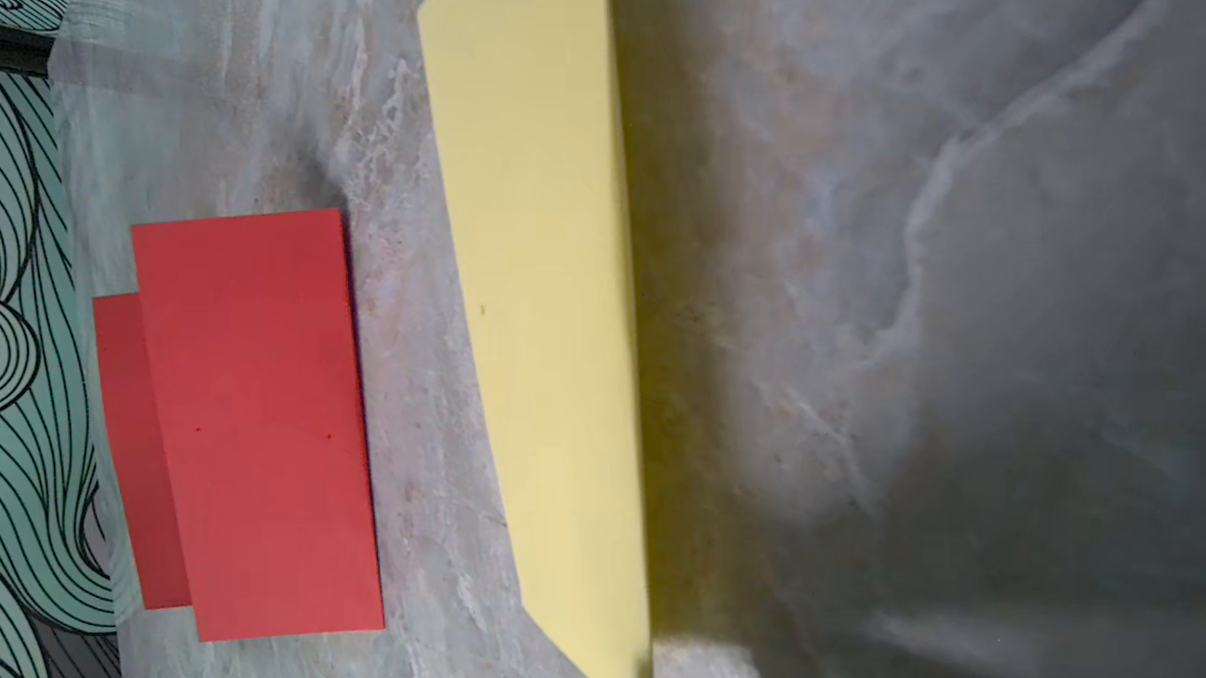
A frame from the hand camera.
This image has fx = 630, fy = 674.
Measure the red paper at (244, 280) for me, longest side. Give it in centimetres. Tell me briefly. around 11.8 cm
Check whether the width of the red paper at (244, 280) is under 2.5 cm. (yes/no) No
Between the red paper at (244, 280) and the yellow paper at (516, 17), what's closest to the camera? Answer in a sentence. The closer one is the yellow paper.
